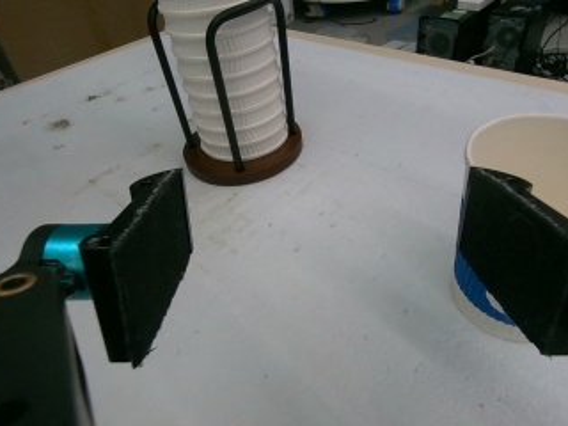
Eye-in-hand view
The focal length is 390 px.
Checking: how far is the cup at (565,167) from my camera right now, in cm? Approx. 18.0 cm
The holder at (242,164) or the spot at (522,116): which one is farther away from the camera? The holder at (242,164)
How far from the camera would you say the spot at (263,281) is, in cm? Approx. 23.9 cm
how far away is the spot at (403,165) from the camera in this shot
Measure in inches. Approx. 12.2 in
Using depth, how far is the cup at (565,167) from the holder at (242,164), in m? Approx. 0.212 m
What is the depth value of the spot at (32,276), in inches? Approx. 2.7 in
